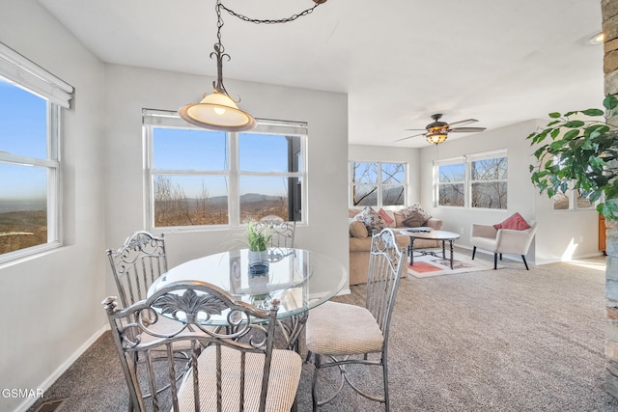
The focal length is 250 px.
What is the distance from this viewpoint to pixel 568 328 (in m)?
2.34

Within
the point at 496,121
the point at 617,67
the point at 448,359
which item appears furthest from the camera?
the point at 496,121

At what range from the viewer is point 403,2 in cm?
172

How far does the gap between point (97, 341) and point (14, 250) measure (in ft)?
3.62

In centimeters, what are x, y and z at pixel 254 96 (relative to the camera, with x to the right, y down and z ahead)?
(-63, -125, 290)

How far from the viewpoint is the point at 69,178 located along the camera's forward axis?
205 centimetres

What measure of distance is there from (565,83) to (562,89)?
0.19 metres

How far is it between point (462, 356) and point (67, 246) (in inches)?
126

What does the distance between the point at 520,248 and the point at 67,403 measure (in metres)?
5.52

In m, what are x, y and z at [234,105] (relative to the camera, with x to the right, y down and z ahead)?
(-0.43, -0.58, 1.46)

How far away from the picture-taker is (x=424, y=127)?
498 cm

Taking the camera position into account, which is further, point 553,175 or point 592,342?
point 592,342

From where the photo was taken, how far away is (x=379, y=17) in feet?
6.15

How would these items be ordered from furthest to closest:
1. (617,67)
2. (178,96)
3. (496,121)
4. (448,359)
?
(496,121)
(178,96)
(448,359)
(617,67)

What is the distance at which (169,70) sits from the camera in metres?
2.63

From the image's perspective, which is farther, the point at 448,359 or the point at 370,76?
the point at 370,76

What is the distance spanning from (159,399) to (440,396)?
1.75 m

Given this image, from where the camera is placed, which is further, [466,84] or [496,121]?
[496,121]

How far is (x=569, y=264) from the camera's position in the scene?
14.3ft

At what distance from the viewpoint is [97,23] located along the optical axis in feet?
6.28

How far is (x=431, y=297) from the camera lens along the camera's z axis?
3.04m

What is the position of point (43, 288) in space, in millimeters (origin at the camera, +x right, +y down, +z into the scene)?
(-1763, 552, 1682)

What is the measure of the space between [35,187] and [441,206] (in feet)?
23.6
